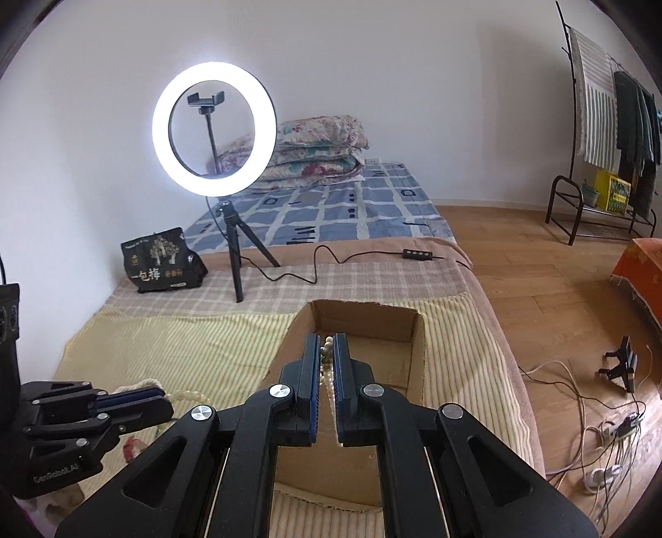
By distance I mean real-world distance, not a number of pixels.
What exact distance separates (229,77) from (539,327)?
1.126m

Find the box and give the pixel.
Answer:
[418, 355]

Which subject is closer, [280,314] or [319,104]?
[280,314]

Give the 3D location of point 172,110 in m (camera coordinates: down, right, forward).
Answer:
(-0.304, -0.281, 0.332)

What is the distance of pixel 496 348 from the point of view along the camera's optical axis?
31.2 centimetres

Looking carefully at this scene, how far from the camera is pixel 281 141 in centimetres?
102.0

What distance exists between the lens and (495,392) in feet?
0.854

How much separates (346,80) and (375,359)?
157.4 centimetres

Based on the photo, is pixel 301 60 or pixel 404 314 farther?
pixel 301 60

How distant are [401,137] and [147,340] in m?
1.636

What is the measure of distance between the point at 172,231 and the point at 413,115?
4.886 feet

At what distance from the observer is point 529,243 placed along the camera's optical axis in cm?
110.1

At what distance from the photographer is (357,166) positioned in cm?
110.1

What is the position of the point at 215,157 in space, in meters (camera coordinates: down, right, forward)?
(-0.214, -0.201, 0.399)

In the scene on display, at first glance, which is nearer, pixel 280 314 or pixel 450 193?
pixel 280 314

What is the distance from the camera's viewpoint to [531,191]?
1.372 m

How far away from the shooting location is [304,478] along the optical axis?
217 mm

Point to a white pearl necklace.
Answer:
(328, 382)

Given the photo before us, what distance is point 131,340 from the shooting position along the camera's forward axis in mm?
426
